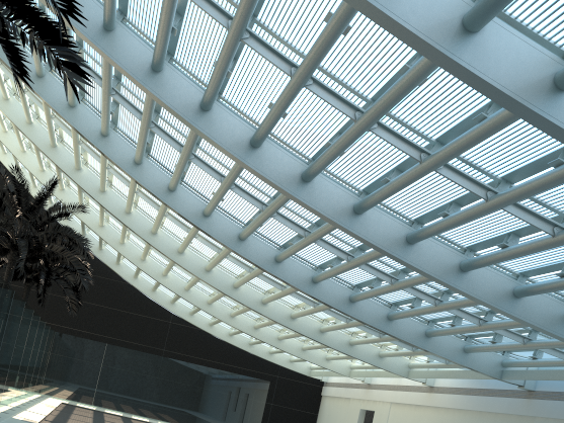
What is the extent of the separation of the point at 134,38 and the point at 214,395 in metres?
24.7

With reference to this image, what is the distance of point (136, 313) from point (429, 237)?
84.5 ft

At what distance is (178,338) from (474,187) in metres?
27.8

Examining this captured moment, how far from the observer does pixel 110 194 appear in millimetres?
25455

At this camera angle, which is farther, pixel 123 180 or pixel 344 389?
pixel 344 389

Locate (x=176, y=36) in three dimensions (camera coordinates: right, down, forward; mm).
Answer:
(-1557, -2540, 13199)

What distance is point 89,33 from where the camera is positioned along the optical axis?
13.7 meters

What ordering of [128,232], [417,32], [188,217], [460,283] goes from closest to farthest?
[417,32], [460,283], [188,217], [128,232]

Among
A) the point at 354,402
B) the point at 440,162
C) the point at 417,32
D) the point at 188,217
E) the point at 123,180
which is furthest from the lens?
the point at 354,402

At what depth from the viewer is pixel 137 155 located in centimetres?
1891

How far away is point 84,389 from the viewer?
115 feet

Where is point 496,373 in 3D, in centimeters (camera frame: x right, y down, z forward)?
(489, 373, 2046)

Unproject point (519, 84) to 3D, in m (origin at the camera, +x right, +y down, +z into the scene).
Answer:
(2.05, -1.08, 8.10)

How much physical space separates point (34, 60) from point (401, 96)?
1101 cm

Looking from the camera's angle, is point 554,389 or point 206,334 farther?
point 206,334

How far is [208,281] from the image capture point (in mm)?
25578

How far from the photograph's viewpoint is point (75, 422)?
2280cm

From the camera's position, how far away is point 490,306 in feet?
46.8

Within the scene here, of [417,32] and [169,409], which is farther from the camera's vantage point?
[169,409]

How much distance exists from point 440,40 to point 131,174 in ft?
40.8

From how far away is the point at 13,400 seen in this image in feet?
76.3

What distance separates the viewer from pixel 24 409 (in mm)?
22778

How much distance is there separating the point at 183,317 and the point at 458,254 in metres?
24.4
